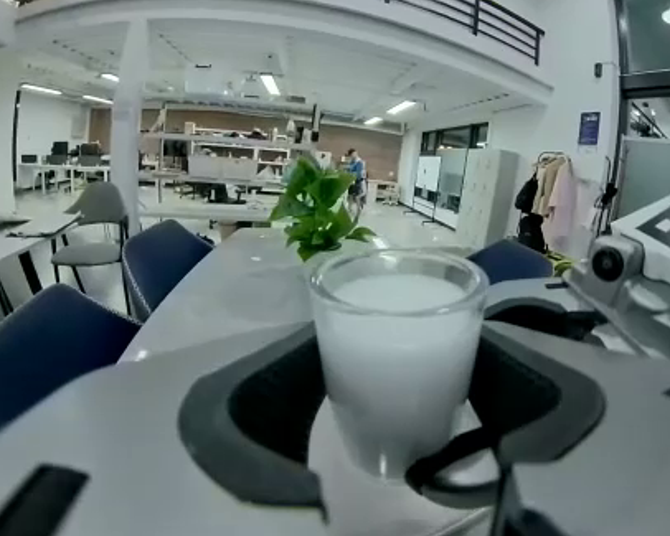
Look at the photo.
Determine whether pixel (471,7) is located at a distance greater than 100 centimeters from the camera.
Yes.
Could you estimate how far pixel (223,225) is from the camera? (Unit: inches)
115.0 inches.
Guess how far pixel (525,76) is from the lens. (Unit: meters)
2.053 meters.
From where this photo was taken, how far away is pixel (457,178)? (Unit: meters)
4.757 meters.
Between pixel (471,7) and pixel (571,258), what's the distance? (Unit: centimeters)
375.8 centimeters.
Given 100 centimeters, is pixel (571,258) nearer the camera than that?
No.
